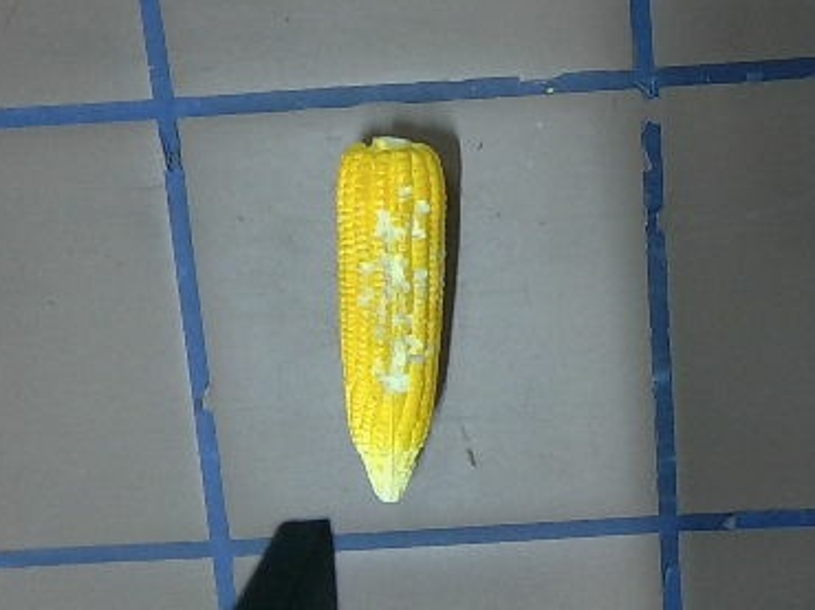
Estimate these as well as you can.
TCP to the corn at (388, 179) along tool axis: 31.2 centimeters.
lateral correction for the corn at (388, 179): Left.
